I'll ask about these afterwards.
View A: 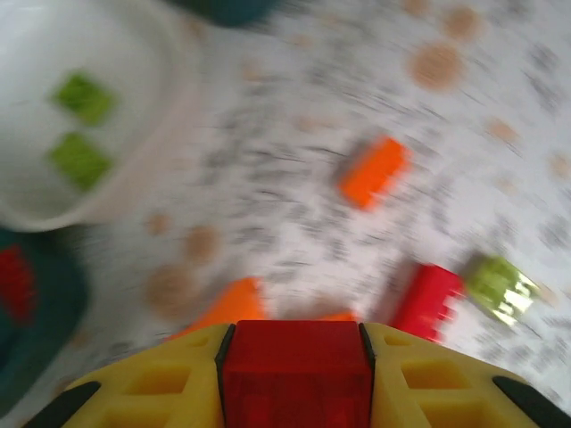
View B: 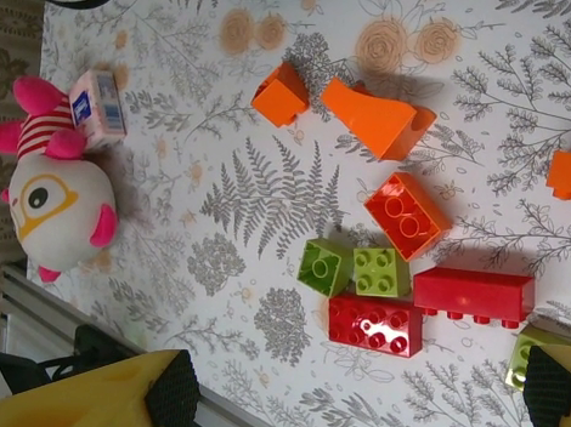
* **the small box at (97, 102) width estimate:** 53 mm
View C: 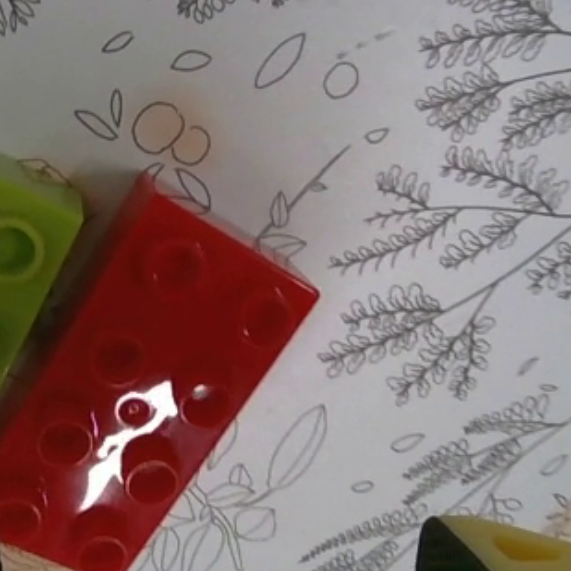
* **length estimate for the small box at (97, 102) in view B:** 77 mm
